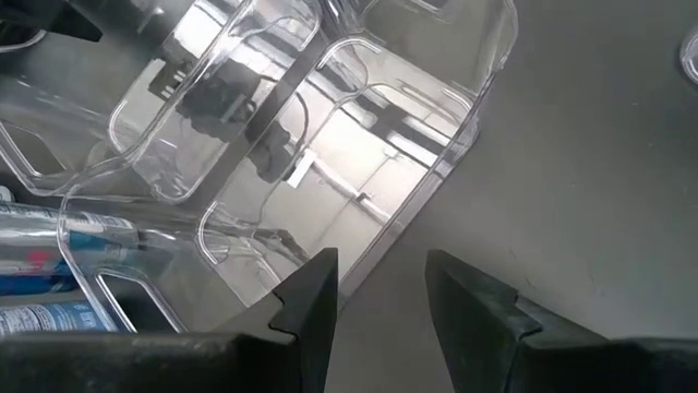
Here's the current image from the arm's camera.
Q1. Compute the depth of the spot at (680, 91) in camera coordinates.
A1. Depth: 22.1 centimetres.

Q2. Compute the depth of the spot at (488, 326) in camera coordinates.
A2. Depth: 6.8 centimetres.

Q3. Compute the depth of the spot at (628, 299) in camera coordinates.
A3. Depth: 20.9 centimetres.

